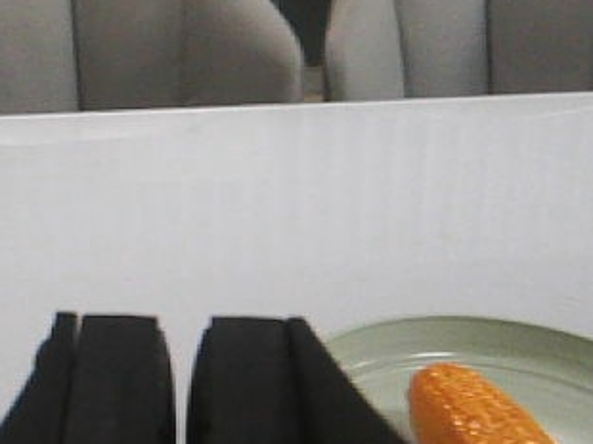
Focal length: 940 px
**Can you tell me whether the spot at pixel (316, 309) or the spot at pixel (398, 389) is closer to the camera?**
the spot at pixel (398, 389)

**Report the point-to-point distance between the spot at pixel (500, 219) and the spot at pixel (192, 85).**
0.546 m

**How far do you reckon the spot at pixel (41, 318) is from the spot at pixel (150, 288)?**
0.069 m

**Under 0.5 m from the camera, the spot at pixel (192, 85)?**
no

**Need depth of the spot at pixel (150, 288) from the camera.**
0.554 m

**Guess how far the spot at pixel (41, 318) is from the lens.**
0.515 m

